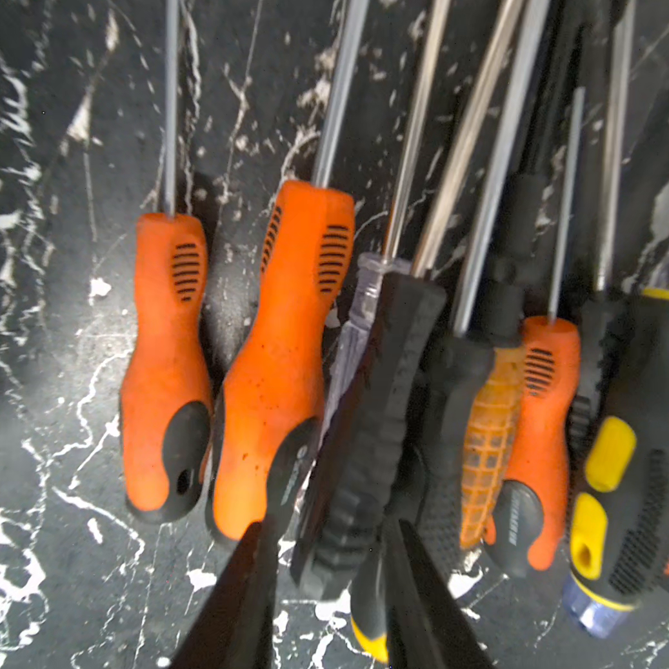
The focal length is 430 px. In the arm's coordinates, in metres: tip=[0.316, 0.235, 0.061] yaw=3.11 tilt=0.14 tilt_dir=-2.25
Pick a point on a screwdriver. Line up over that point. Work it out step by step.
Screwdriver: at (164, 399)
Spot straight below the gripper: (336, 531)
Offset right in the image ≈ -0.044 m
Offset up in the image ≈ 0.018 m
Image right, in the arm's axes = (cos(yaw), sin(yaw)) = (cos(3.11), sin(3.11)) = (-1.000, 0.032)
Image up, in the arm's axes = (-sin(yaw), cos(yaw)) = (-0.032, -1.000)
Move = offset right × image right + offset up × image up = -0.044 × (-1.000, 0.032) + 0.018 × (-0.032, -1.000) = (0.043, -0.019) m
New position = tip + move = (0.316, 0.235) + (0.043, -0.019) = (0.359, 0.216) m
Distance to move = √(0.043² + (-0.019)²) = 0.047 m
Lined up to begin with (within 0.02 m)? 0.047 ≥ 0.02, so no
